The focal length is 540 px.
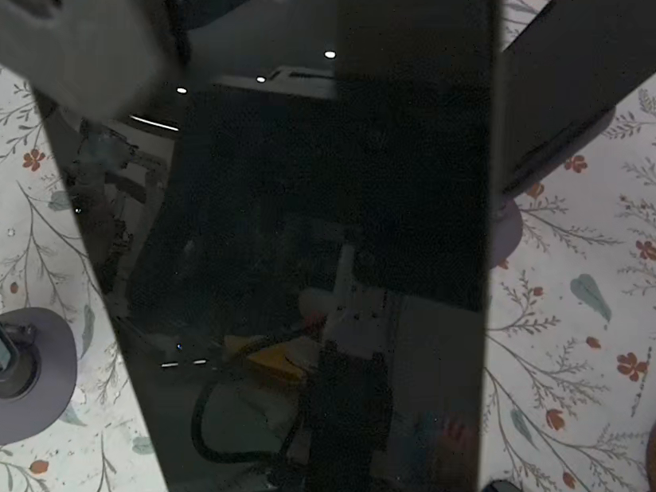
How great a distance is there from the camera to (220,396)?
10.6 cm

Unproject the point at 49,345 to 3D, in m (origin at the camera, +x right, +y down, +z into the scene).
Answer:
(-0.186, 0.062, 0.332)

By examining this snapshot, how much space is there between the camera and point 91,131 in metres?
0.08

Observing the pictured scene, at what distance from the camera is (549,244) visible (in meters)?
0.39

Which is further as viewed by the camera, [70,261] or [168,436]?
[70,261]

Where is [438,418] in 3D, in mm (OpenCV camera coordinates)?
(20, 30, 104)

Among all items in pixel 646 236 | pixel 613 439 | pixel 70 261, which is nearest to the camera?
pixel 613 439

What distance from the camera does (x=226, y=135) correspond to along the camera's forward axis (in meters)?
0.08

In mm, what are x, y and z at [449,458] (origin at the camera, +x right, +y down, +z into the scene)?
(22, 38, 108)

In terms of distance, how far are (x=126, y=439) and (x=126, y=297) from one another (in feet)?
0.83

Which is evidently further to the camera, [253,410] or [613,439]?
[613,439]

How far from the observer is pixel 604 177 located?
0.42m

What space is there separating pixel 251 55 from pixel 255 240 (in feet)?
0.10

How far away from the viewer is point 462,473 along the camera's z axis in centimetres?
10.9

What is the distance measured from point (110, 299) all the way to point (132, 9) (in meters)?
0.05

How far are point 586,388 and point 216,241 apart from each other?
12.61 inches

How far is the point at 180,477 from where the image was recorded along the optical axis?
116mm

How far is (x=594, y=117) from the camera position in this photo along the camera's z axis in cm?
28.3

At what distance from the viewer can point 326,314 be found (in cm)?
9.7

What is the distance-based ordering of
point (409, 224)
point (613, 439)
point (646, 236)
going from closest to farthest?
1. point (409, 224)
2. point (613, 439)
3. point (646, 236)

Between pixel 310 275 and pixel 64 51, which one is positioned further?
pixel 310 275

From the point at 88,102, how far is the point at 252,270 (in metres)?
0.04

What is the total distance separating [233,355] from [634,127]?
43.1 centimetres
